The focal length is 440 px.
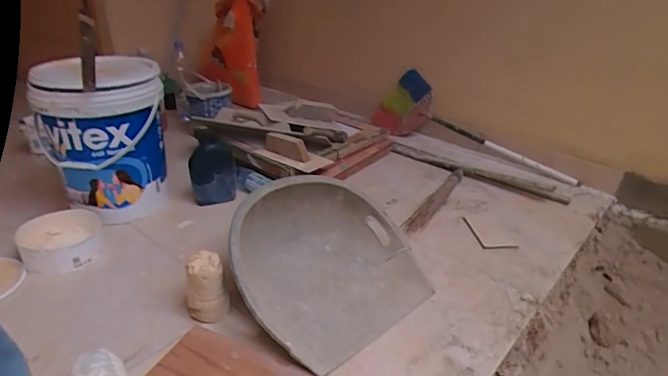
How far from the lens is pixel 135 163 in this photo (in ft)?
3.917

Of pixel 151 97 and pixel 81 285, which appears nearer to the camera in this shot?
pixel 81 285

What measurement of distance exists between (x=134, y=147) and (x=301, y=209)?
47.9 centimetres

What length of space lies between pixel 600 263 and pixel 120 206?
1.394 metres

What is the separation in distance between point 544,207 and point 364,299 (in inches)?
28.48

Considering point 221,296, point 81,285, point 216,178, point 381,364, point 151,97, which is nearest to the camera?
point 381,364

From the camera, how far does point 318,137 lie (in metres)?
1.488

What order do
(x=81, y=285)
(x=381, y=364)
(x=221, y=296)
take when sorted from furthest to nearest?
(x=81, y=285) > (x=221, y=296) > (x=381, y=364)

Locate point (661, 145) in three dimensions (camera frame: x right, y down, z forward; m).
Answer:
(1.084, -0.141, 1.465)

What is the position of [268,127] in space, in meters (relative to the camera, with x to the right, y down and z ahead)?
(-0.223, -0.207, 1.511)

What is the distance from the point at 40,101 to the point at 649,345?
65.21 inches

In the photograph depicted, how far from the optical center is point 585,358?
1.063 metres

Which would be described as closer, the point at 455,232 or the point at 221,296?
the point at 221,296

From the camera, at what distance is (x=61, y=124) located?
3.605 feet

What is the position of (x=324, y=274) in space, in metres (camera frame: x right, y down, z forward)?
(-0.022, 0.211, 1.076)

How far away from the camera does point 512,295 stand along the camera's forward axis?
1.028 m

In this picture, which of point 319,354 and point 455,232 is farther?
point 455,232

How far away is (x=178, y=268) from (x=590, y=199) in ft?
4.138

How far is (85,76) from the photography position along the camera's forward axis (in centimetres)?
105.4

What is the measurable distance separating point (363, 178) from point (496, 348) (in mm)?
721

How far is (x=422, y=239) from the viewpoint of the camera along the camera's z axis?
1197 millimetres

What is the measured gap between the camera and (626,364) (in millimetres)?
1085

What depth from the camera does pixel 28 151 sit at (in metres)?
1.665
